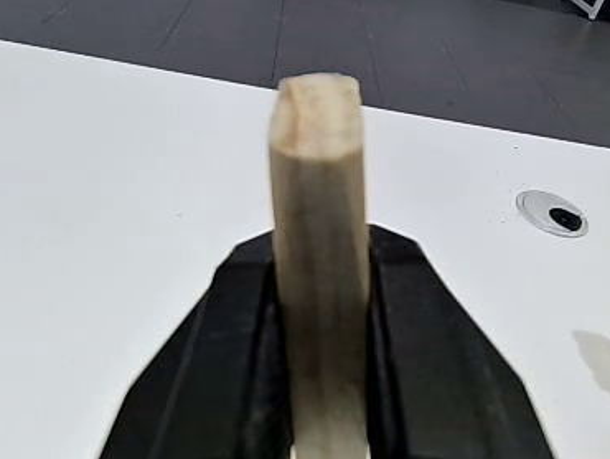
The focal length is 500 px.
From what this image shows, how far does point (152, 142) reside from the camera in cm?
41.1

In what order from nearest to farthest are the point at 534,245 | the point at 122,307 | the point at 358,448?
1. the point at 358,448
2. the point at 122,307
3. the point at 534,245

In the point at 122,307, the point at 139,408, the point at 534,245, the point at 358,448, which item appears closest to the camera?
the point at 139,408

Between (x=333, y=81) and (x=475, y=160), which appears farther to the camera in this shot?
(x=475, y=160)

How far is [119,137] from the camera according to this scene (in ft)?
1.341

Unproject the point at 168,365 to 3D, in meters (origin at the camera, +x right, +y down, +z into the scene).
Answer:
(-0.017, 0.017, 0.064)

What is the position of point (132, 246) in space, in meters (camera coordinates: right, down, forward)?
(-0.104, 0.011, 0.318)

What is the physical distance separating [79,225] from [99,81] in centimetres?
20.0

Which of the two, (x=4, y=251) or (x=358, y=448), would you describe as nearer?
(x=358, y=448)

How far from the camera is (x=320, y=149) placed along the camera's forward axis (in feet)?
0.210

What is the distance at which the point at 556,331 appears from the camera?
0.309 meters

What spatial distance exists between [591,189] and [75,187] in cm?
44.7

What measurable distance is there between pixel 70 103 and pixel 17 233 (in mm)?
164

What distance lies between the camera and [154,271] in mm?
306

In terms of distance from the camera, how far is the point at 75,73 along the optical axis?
0.478 m

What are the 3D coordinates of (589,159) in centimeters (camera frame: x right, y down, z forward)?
(31.3, -7.8, 51.9)

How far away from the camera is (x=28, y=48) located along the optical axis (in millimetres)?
501

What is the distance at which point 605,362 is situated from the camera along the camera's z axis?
29.4 centimetres

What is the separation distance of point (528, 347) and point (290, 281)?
0.272m

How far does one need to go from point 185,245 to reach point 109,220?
2.02 inches

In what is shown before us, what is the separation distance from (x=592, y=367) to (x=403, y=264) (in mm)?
279

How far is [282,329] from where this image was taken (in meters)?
0.074
